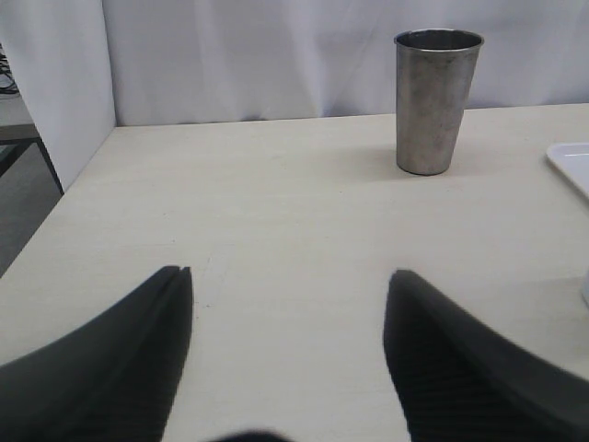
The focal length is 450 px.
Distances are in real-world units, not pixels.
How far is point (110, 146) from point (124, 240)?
9.17 inches

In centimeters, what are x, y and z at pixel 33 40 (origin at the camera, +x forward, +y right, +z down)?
(46.7, -26.4, -16.3)

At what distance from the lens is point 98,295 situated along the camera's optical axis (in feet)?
1.248

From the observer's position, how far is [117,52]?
624 millimetres

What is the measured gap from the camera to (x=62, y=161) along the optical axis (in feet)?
1.705

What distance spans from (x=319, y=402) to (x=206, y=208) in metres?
0.252

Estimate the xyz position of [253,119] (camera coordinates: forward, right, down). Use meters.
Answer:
(0.680, -0.059, -0.122)

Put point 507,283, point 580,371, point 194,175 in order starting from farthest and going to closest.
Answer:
point 194,175, point 507,283, point 580,371

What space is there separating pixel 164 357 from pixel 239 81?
588 mm

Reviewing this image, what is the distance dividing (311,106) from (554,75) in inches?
13.74

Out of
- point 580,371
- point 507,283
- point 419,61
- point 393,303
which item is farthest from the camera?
point 419,61

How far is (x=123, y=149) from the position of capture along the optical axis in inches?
24.21

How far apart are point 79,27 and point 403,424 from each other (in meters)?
0.540

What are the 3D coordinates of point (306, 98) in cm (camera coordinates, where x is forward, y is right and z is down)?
(66.5, 2.0, -15.0)

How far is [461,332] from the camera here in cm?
8.4

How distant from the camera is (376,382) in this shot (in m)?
0.300

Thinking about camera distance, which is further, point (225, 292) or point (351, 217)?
point (351, 217)

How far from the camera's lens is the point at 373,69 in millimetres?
649

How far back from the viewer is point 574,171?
0.503 meters

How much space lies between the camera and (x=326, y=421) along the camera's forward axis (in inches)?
11.01

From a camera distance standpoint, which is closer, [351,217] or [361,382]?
[361,382]

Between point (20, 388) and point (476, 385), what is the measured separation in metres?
0.064

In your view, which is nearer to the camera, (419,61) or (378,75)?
(419,61)
